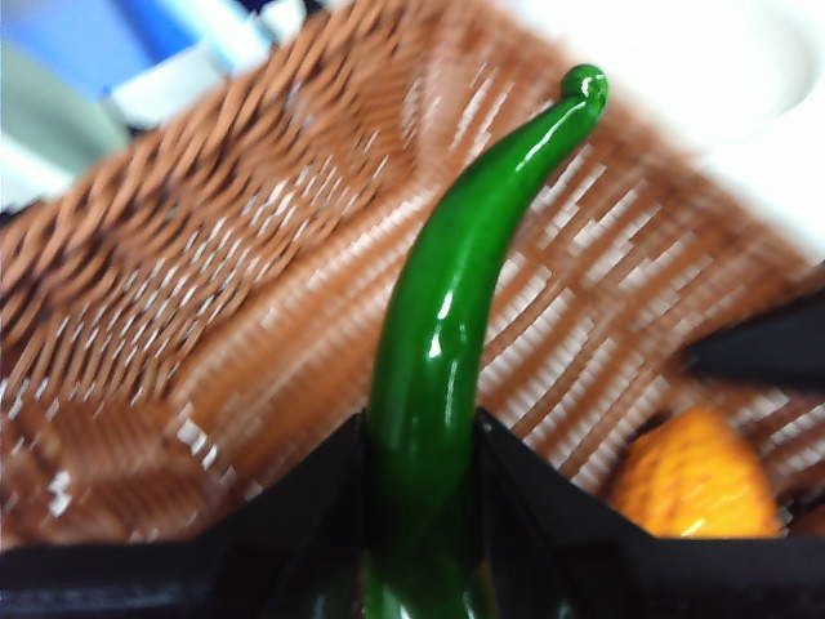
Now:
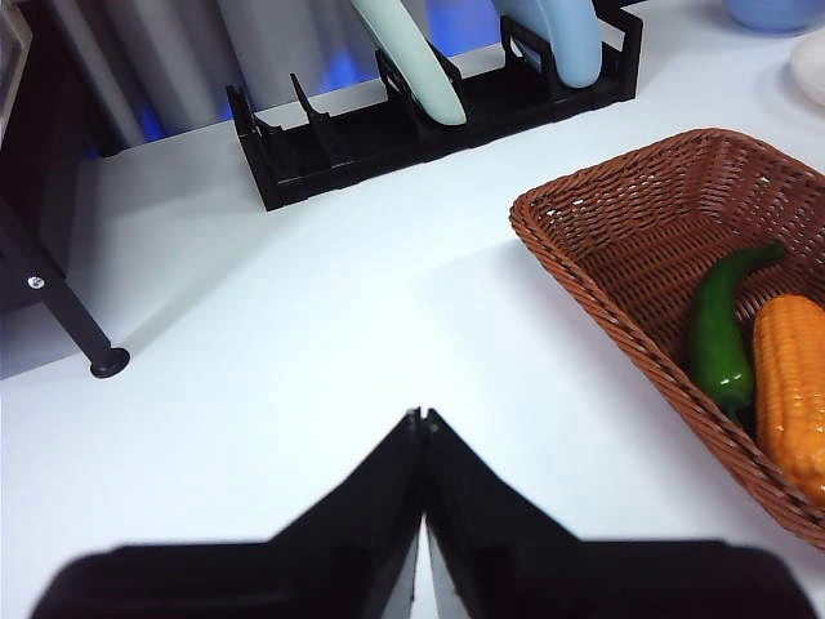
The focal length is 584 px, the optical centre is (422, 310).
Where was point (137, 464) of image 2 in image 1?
out of view
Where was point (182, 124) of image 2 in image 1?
out of view
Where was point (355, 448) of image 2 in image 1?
out of view
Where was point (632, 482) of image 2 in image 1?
out of view
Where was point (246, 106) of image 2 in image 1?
out of view
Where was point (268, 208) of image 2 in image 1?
out of view
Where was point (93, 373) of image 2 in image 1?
out of view
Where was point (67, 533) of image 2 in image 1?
out of view
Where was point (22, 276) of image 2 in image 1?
out of view
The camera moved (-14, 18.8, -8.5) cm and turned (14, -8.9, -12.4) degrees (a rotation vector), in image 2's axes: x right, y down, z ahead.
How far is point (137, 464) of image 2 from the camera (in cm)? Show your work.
In image 1: out of view, so can't triangulate
Depth by eye ≈ 37.4 cm
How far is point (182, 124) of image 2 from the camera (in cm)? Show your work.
In image 1: out of view, so can't triangulate
Depth by eye ≈ 70.8 cm
